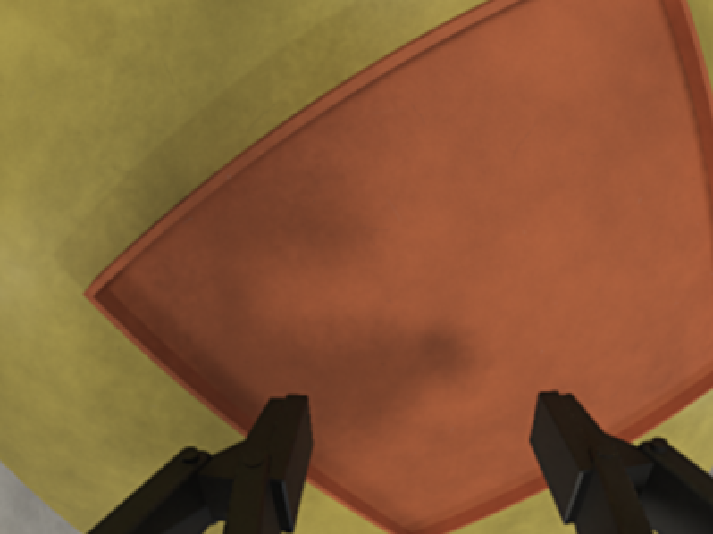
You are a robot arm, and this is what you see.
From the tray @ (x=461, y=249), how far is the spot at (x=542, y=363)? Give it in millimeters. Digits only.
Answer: 96
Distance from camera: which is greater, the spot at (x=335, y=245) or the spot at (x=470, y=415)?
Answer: spot at (x=470, y=415)
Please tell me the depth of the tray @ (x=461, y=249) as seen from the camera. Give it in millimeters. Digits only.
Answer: 196
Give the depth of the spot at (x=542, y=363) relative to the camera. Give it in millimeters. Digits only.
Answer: 236
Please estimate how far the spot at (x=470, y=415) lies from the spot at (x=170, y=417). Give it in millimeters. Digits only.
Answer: 184
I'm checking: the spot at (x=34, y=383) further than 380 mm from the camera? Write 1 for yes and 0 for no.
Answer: 0
